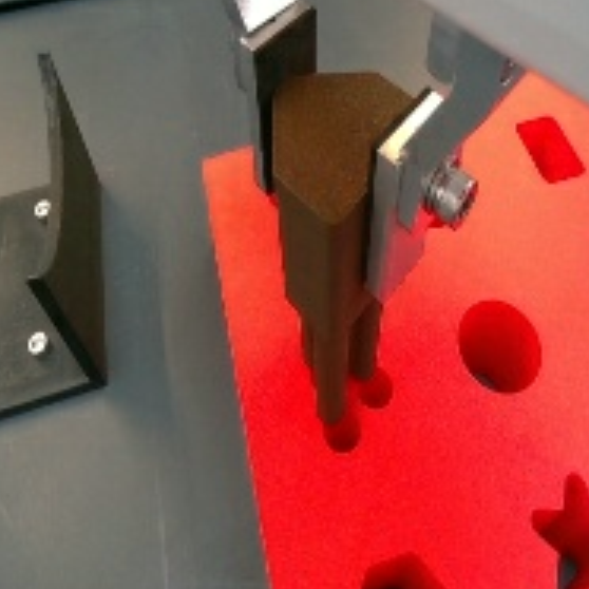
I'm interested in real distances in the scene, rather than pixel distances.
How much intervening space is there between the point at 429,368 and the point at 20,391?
207mm

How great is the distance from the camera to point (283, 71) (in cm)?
14.1

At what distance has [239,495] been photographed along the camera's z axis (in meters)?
0.236

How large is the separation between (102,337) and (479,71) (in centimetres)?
23.5

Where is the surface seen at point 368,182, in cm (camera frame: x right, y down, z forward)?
(1.8, -2.1, 12.2)

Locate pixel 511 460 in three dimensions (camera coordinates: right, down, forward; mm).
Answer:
(84, 48, 187)

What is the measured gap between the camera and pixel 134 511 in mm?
235

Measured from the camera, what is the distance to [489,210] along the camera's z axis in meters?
0.242

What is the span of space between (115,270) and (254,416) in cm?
14.2

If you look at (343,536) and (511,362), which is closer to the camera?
(343,536)

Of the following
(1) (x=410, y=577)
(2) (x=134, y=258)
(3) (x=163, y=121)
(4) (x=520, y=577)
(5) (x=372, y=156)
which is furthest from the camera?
(3) (x=163, y=121)

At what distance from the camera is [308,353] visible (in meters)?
0.201

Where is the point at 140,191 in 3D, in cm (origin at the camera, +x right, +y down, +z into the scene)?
(-10.0, -5.0, 32.6)

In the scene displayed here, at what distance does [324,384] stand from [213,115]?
224mm

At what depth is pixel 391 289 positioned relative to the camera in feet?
0.463

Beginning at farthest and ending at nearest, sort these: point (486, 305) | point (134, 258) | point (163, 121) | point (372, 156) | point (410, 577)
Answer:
1. point (163, 121)
2. point (134, 258)
3. point (486, 305)
4. point (410, 577)
5. point (372, 156)

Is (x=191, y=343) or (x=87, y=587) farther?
(x=191, y=343)

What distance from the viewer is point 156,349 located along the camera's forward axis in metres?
0.274

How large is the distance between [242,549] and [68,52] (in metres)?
0.324

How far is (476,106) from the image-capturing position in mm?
99

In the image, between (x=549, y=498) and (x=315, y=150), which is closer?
(x=315, y=150)

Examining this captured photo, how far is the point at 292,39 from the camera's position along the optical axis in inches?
5.44

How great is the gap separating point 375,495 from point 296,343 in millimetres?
59
